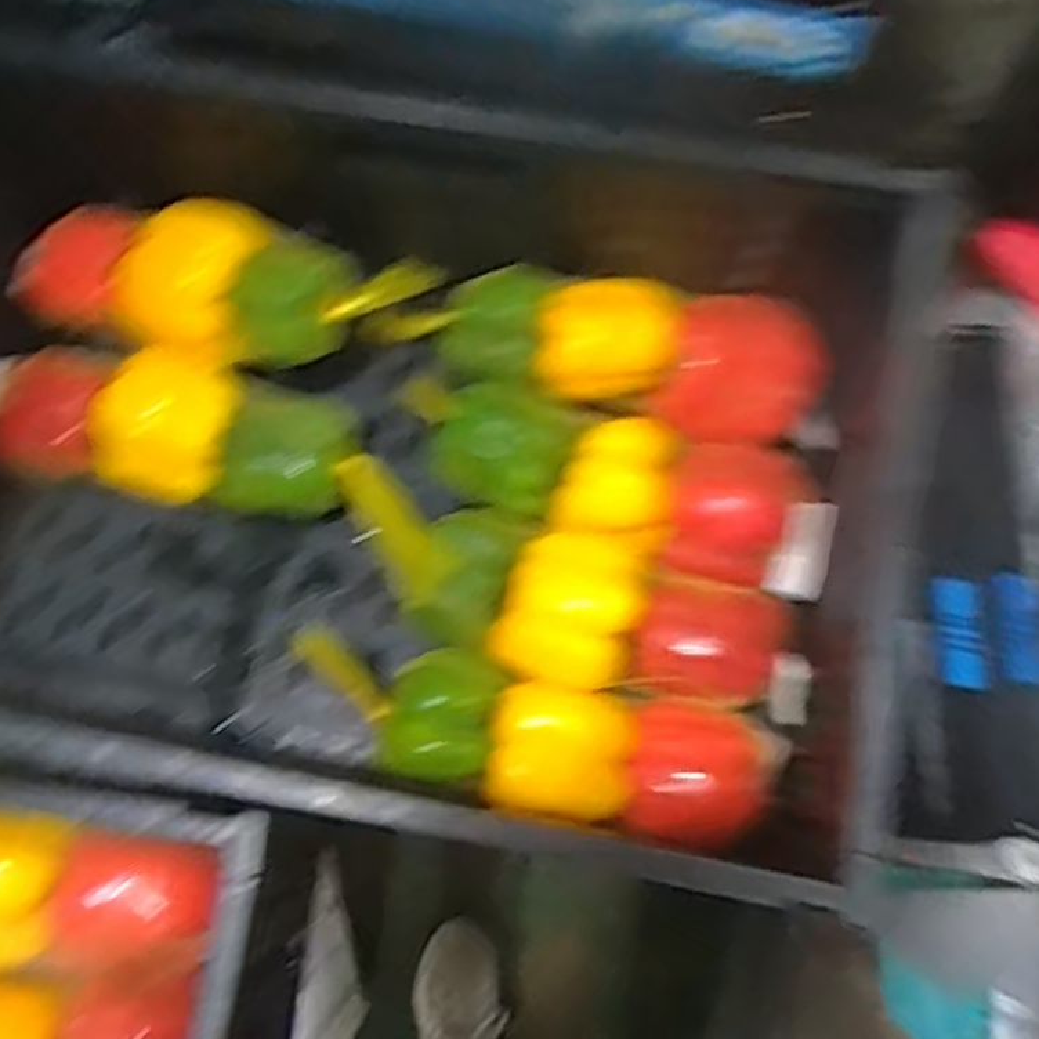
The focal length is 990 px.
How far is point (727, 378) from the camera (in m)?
0.623
